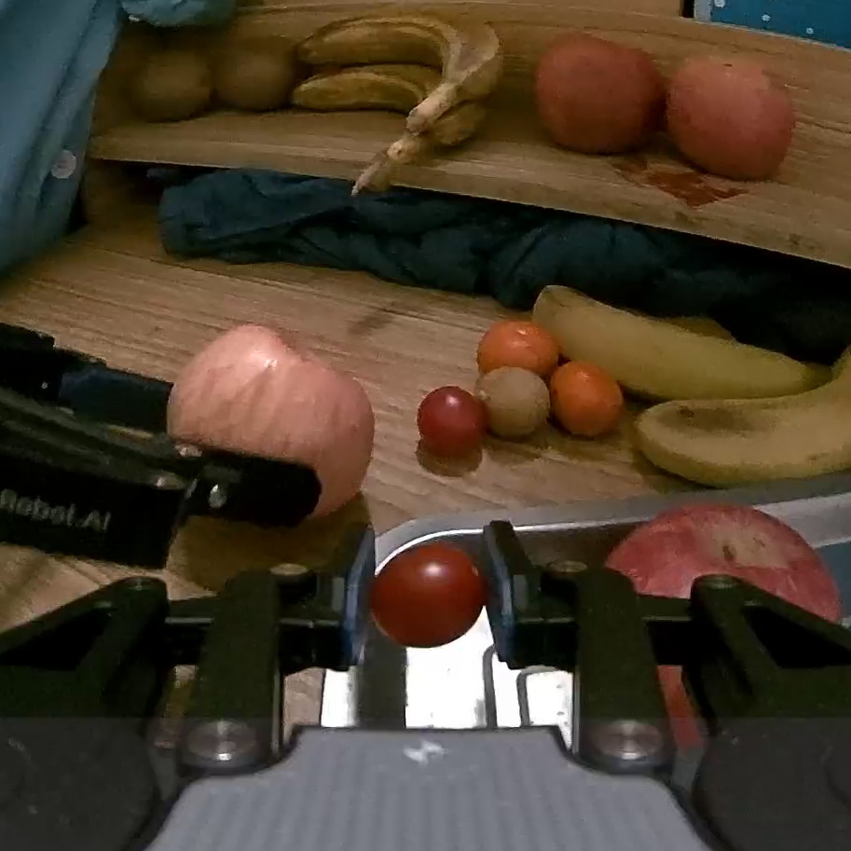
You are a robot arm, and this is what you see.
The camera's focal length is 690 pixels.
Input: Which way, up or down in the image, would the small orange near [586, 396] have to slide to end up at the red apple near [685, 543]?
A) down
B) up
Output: A
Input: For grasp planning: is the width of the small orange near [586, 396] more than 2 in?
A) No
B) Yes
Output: A
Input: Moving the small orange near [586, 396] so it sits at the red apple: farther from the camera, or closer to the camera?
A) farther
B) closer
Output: B
